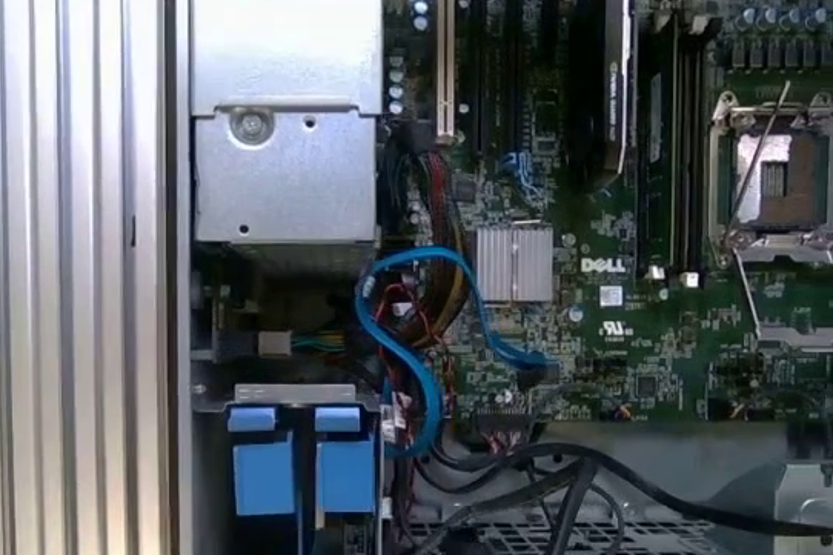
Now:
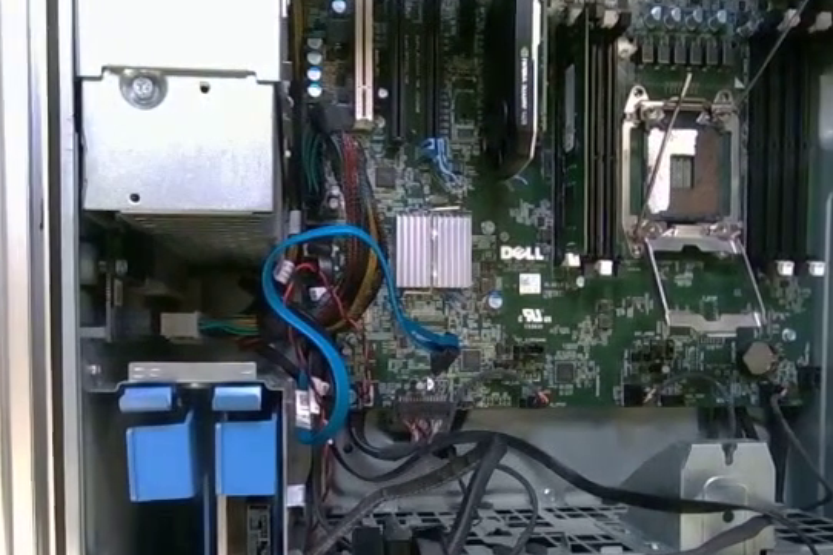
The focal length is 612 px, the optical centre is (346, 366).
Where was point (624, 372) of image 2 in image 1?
[709, 386]
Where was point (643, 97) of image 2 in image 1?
[732, 103]
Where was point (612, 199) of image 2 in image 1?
[698, 209]
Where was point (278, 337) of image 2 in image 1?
[366, 353]
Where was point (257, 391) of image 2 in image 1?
[356, 412]
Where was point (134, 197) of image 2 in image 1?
[243, 228]
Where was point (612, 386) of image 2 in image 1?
[696, 400]
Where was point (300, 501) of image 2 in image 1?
[387, 514]
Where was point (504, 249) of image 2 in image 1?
[585, 262]
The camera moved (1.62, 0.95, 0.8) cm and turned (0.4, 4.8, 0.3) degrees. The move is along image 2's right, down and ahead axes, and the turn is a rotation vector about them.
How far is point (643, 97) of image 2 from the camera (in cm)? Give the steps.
Match in image 1: (732, 103)
Lens distortion: small
With the camera's turn undone = (732, 103) rotated by (-0.4, -4.8, -0.3) degrees = (662, 118)
Parallax in y = 118 − 97 = 21 px
Pixels from centre = 118 − 366 = -248 px
Depth = (focal length × move down − pixels from centre × move ahead) / parallax = (612 × 0.95 − (-248) × 0.8) / 21 = (581.4 − (-198.4)) / 21 = 779.8 / 21 = 37.1 cm
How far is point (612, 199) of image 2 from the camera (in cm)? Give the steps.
Match in image 1: (698, 209)
Lens distortion: small
With the camera's turn undone = (698, 209) rotated by (-0.4, -4.8, -0.3) degrees = (631, 219)
Parallax in y = 219 − 199 = 20 px
Pixels from centre = 219 − 366 = -147 px
Depth = (focal length × move down − pixels from centre × move ahead) / parallax = (612 × 0.95 − (-147) × 0.8) / 20 = (581.4 − (-117.6)) / 20 = 699 / 20 = 35.0 cm
